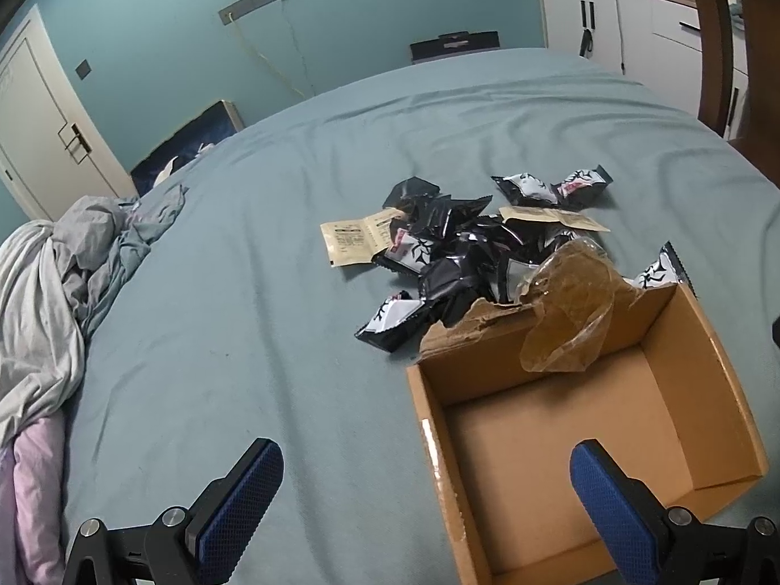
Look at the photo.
Please tell me how long the black snack packet at x=401, y=317 is.
=> approx. 4.5 cm
Would you mind estimating how wide the black snack packet at x=401, y=317 is?
=> approx. 3.1 cm
How far back from the lens is the black snack packet at x=401, y=317?
=> approx. 25.0 cm
